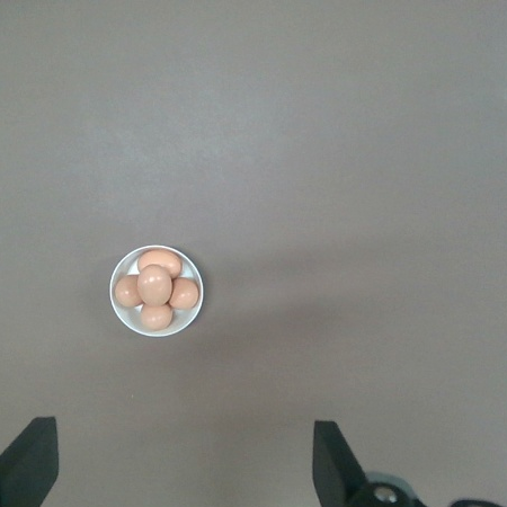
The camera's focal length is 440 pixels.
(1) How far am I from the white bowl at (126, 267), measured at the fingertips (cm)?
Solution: 43.7
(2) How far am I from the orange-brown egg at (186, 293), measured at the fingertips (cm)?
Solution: 39.5
